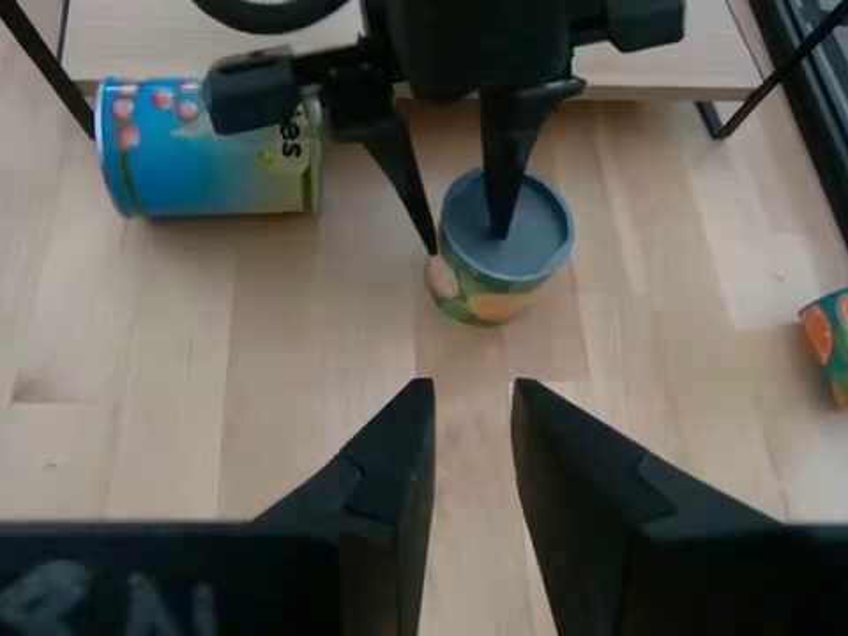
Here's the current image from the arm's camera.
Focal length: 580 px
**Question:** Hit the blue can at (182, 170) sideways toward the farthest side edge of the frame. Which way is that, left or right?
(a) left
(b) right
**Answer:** b

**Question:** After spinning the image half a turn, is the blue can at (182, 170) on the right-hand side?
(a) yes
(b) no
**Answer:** a

